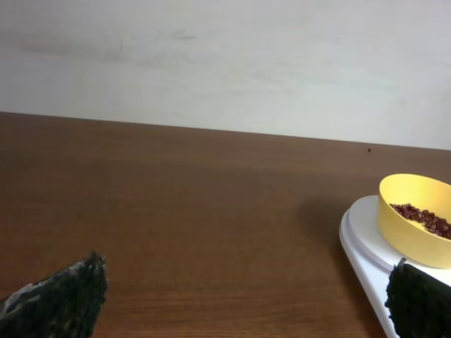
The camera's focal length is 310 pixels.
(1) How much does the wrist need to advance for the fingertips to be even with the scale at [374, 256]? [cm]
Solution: About 17.2 centimetres.
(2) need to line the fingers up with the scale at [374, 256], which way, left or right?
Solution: Easy: right.
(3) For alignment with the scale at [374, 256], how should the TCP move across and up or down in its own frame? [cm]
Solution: Move 12.7 centimetres to the right and 14.7 centimetres down.
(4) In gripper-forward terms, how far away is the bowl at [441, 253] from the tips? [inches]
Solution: Something like 5.8 inches.
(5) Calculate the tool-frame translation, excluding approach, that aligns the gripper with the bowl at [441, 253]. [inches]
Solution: The alignment correction needed for the bowl at [441, 253] in the tool frame is 6.9 inches to the right and 4.7 inches down.
